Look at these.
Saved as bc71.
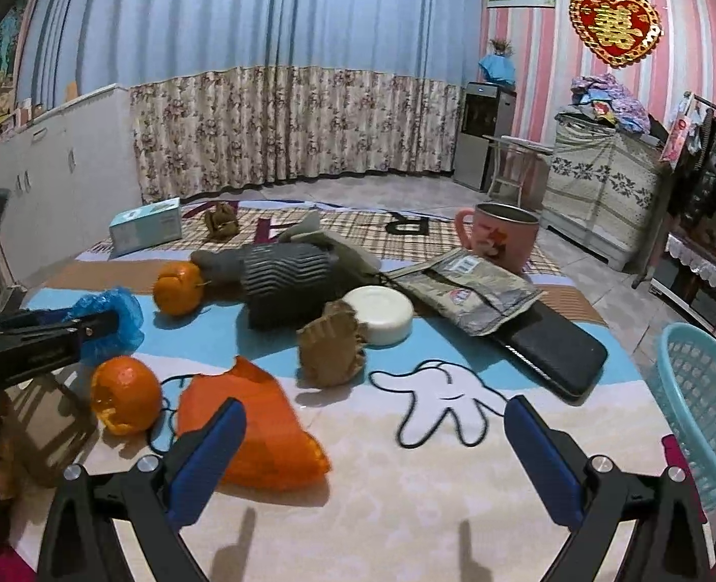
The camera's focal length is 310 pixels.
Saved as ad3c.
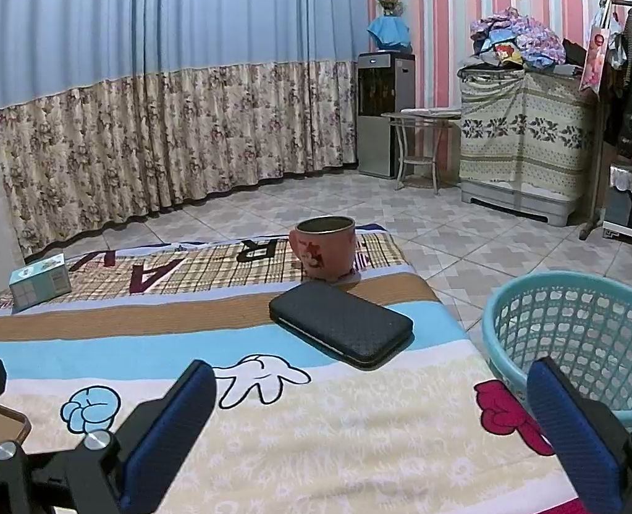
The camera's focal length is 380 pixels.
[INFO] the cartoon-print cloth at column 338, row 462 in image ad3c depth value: 9.6 inches.
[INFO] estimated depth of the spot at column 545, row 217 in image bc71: 76.1 inches.
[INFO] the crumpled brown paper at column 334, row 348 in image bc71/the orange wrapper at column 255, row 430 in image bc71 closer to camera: The orange wrapper.
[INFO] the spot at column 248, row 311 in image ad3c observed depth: 17.6 inches.
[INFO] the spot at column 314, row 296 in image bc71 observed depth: 9.0 inches.
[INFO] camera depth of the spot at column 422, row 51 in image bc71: 83.2 inches.
